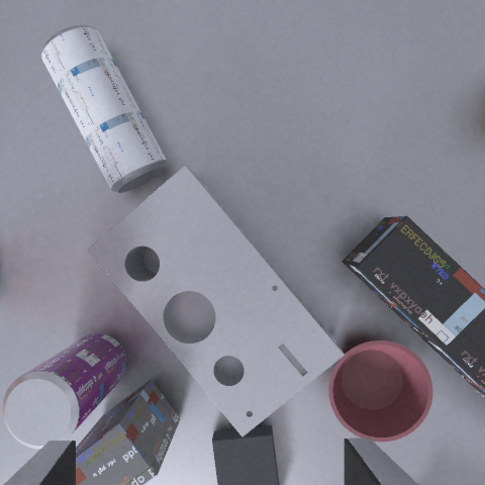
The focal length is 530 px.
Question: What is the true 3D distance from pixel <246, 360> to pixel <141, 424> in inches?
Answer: 3.7

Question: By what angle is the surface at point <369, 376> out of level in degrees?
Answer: 0

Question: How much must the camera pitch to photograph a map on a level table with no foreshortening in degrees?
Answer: 3

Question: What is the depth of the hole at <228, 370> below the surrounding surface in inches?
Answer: 1.0

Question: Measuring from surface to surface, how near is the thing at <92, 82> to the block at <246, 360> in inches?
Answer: 0.7

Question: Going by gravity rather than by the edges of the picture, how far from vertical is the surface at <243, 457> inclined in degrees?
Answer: 90

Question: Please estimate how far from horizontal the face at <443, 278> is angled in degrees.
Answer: 0

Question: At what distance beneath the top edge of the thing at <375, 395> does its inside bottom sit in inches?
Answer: 1.3

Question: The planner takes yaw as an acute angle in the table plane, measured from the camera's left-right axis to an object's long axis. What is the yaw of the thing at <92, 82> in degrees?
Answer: 62

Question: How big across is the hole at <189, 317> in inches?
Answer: 1.6

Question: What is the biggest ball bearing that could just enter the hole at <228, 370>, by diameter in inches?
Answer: 0.9

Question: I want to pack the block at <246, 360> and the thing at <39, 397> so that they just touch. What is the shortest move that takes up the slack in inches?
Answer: 2.0

